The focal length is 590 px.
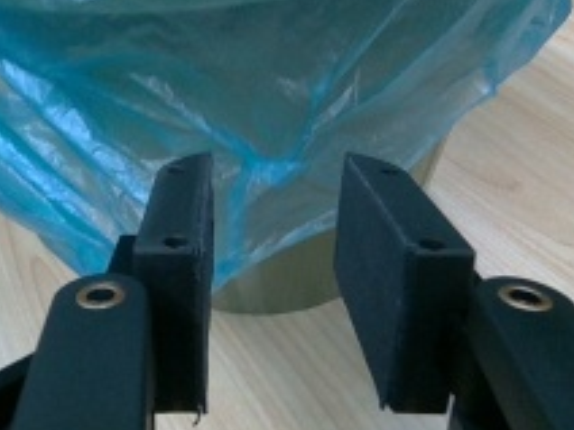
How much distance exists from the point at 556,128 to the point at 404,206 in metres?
0.283

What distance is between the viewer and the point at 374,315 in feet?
0.296

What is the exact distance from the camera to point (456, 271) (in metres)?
0.078

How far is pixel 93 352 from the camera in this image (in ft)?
0.194

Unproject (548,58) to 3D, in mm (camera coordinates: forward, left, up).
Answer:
(367, -155, 95)

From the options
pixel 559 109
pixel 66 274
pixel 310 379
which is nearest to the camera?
pixel 310 379

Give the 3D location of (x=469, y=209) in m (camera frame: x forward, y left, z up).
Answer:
(0.307, -0.090, 0.003)

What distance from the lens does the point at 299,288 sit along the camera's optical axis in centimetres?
26.2

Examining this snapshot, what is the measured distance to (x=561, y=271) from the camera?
11.25 inches

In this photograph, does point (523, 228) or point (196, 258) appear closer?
point (196, 258)

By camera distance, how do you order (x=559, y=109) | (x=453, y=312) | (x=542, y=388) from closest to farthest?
(x=542, y=388) → (x=453, y=312) → (x=559, y=109)

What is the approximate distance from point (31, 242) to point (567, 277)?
0.868 ft

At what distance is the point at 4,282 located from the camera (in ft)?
0.957

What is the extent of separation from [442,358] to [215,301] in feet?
0.648

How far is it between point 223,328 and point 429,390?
197 mm

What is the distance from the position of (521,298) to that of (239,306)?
0.672 feet

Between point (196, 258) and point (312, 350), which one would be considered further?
point (312, 350)

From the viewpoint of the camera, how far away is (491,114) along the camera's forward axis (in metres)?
0.343

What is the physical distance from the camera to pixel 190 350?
0.252 feet

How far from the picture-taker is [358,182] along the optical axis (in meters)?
0.098

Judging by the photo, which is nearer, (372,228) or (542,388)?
(542,388)

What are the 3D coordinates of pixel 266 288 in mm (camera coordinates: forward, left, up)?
(257, 10, -31)

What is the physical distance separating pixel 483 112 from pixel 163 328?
0.306 metres
